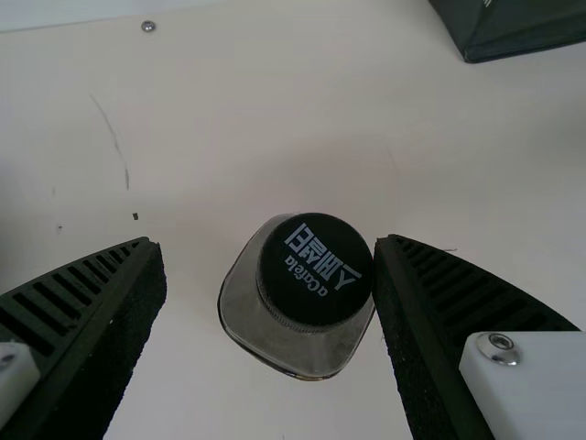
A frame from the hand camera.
If the picture were rotated 90 degrees clockwise, would the black cap @ (314, 272) appear below or above the screw @ (147, 27)?
below
If each object's y is its pixel distance from the top edge of the image, which is nearer zero, the screw @ (147, 27) or the black cap @ (314, 272)?
the screw
Towing the black cap @ (314, 272) and the screw @ (147, 27) away from the lens together, is the black cap @ (314, 272) the trailing one?
yes
After turning the printed photo 360 degrees, which side of the screw @ (147, 27) is the black cap @ (314, 272) on, right or left?
right
In a depth map coloured red for near and blue for far, would the screw @ (147, 27) be bluer than the black cap @ (314, 272)?
yes
